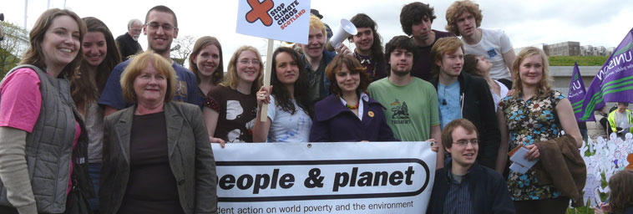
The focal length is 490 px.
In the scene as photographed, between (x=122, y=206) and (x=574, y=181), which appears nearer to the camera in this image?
(x=122, y=206)

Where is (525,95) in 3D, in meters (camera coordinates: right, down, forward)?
(1.88, -0.10, 4.42)

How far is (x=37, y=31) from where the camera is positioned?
9.54 ft

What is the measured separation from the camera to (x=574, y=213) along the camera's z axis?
23.0ft

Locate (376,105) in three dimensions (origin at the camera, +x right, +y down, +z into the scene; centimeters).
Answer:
(51, -1, 419)

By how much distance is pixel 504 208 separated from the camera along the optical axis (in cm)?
359

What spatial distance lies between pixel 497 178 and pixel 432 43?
2.08m

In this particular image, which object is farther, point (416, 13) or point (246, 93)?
point (416, 13)

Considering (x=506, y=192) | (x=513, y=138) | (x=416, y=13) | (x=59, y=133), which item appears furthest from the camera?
(x=416, y=13)

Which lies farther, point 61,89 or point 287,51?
point 287,51

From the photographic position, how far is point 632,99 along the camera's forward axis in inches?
278

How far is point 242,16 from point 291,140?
3.64ft

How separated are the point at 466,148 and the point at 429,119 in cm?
70

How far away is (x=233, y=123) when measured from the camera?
13.5 ft

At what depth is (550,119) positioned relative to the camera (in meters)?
4.18

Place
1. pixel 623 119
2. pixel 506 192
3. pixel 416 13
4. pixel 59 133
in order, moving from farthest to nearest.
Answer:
pixel 623 119 → pixel 416 13 → pixel 506 192 → pixel 59 133

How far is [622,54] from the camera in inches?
290

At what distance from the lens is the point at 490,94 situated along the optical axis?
14.8 feet

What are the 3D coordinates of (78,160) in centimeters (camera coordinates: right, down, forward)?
(-148, 33, 305)

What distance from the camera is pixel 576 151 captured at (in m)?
4.14

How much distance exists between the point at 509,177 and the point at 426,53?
5.38 ft

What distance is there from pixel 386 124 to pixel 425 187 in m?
0.61

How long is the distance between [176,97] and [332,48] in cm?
215
